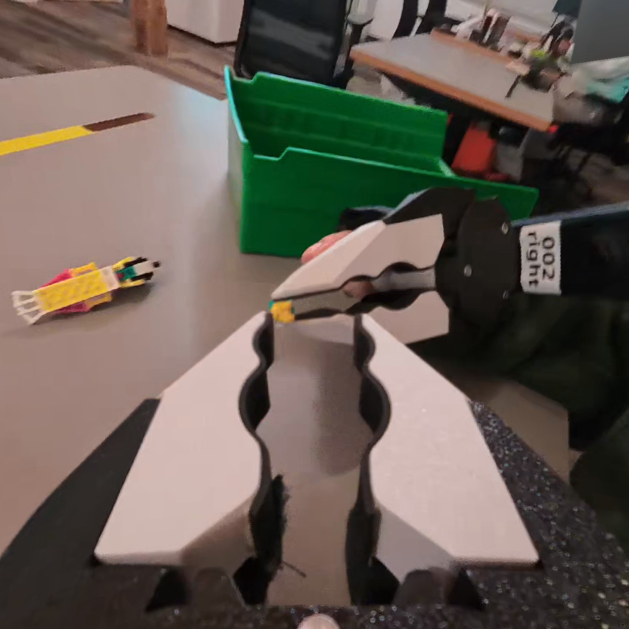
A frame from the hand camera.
Input: In three-dimensional space, how far apart are the spot at pixel <414, 477> and the spot at pixel <523, 327>?
Output: about 27.5 centimeters
Input: Can you tell if the spot at pixel <380, 426> is closer to the camera than the spot at pixel <536, 328>?
Output: yes
Input: What is the distance between the camera and the spot at pixel <523, 327>?
Output: about 30.9 centimeters
Input: Tell me the distance from the viewpoint to the spot at pixel <616, 123>.
Output: about 269.4 centimeters
Input: Which sits further from the lens, the spot at pixel <337, 163> or the spot at pixel <414, 477>?
Output: the spot at pixel <337, 163>
Input: What's the z-distance of the spot at pixel <193, 103> from the camera?
Output: about 67.7 centimeters
